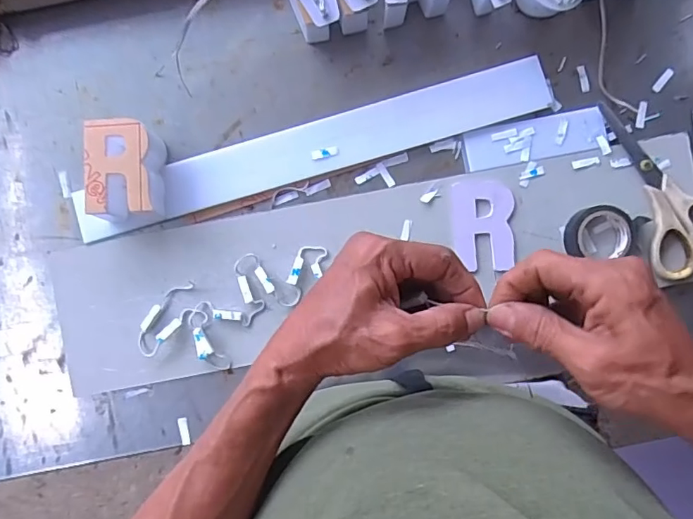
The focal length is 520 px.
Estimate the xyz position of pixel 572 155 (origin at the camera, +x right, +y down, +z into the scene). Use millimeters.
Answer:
(213, -98, 490)

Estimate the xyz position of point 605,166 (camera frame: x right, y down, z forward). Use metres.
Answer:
(0.243, -0.088, 0.488)

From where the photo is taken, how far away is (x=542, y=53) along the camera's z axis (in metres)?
0.493

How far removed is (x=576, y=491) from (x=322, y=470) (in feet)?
0.430

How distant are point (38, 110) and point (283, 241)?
0.265 metres

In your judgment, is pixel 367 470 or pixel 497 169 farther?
pixel 497 169

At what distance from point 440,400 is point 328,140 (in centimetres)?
26.8

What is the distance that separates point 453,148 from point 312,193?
14.1cm

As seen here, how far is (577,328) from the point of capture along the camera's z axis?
29.0cm

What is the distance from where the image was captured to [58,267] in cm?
48.6

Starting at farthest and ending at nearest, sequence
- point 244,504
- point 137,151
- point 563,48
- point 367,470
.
point 563,48, point 137,151, point 244,504, point 367,470

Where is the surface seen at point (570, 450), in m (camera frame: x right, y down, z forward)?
(0.121, 0.104, 0.282)

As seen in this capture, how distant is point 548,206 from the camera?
1.607 feet

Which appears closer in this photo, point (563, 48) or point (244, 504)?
point (244, 504)

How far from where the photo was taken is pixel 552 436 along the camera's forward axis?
29.0cm

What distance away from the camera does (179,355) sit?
0.479 meters

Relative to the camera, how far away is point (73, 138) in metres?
0.489

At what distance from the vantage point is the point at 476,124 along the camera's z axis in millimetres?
491

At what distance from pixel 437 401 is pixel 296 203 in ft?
0.798

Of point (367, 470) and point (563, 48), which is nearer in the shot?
point (367, 470)

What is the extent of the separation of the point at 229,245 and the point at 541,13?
1.191ft

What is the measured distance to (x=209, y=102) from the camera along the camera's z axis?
49.4cm

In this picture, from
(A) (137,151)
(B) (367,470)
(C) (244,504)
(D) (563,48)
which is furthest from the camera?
(D) (563,48)
